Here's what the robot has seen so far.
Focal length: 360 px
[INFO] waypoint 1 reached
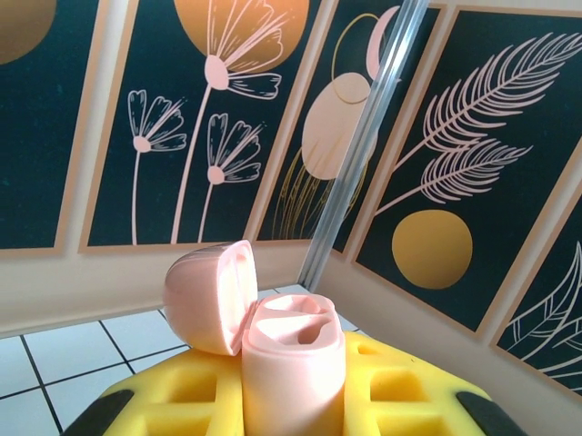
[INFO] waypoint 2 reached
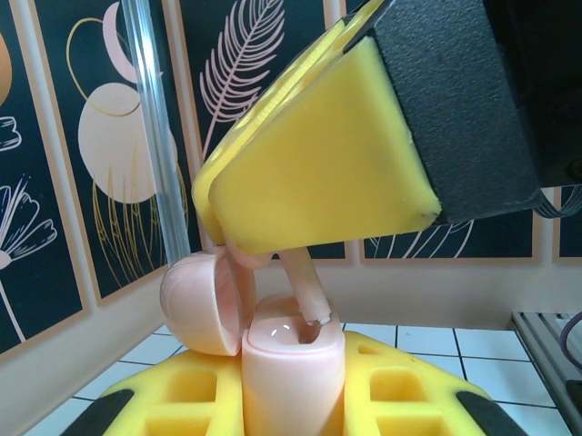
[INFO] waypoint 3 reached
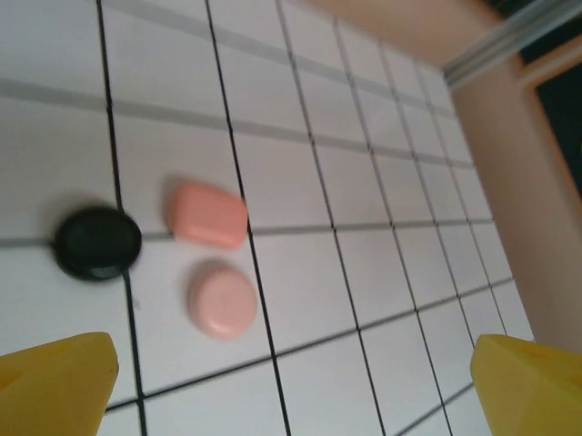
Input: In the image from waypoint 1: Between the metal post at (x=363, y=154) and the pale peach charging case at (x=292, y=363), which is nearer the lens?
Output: The pale peach charging case is in front.
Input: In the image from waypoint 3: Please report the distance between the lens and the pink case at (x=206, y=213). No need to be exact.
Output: Roughly 26 centimetres.
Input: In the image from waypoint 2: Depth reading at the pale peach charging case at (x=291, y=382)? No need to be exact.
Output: The camera is 6 centimetres from the pale peach charging case at (x=291, y=382).
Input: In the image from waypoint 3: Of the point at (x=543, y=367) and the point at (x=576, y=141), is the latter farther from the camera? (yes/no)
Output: yes
